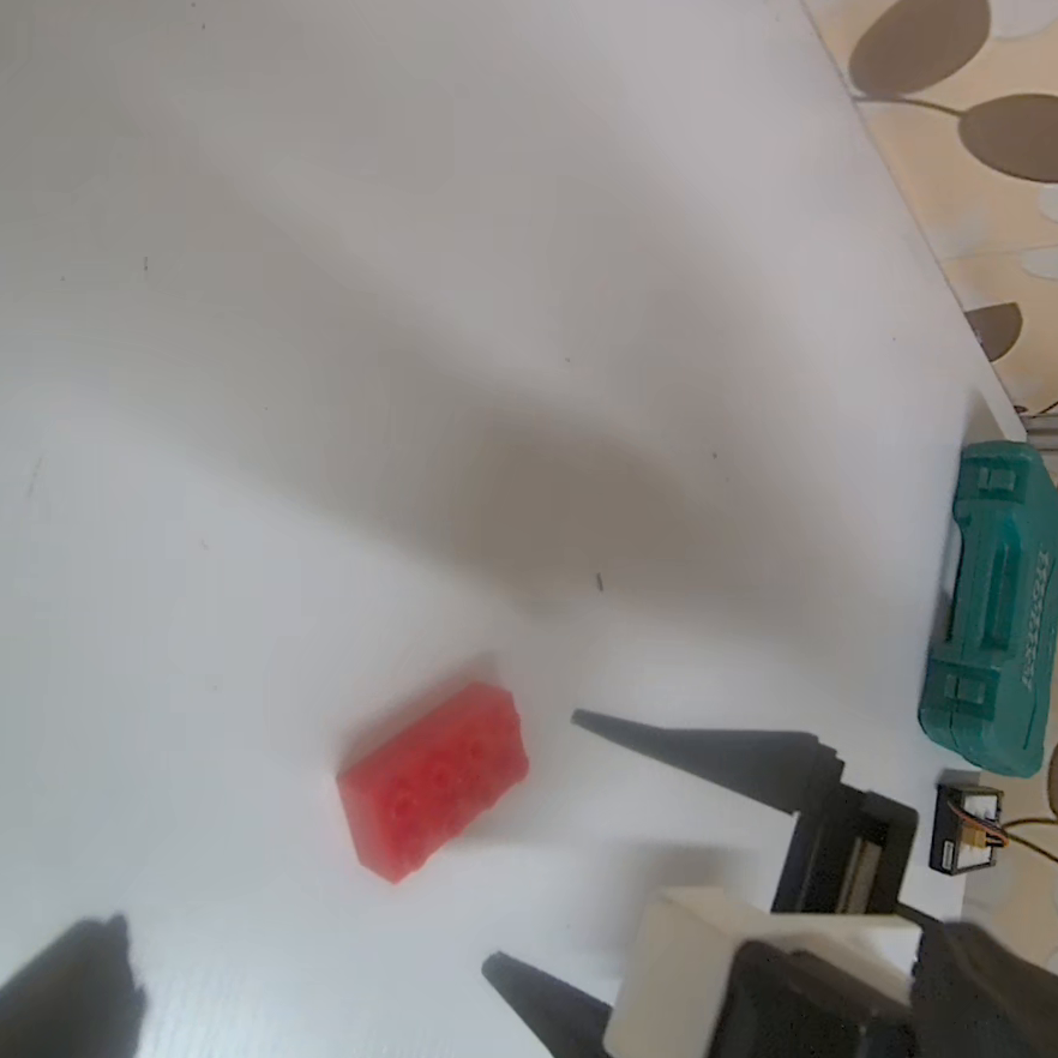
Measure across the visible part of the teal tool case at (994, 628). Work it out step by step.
Real size ≈ 24.5 cm
Edge pixels: (977, 765), (1017, 443)
Apparent size = √((1017 − 977)² + (765 − 443)²) = 324 px
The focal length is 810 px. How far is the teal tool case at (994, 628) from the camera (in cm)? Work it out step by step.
Distance from the camera = focal length × real size ÷ apparent size = 810 × 24.5 ÷ 324 = 61.2 cm
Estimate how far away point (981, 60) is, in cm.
49.2
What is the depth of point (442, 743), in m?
0.263
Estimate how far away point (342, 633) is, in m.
0.255
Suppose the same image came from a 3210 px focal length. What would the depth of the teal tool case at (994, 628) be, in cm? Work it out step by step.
Distance from the camera = focal length × real size ÷ apparent size = 3210 × 24.5 ÷ 324 = 242.7 cm
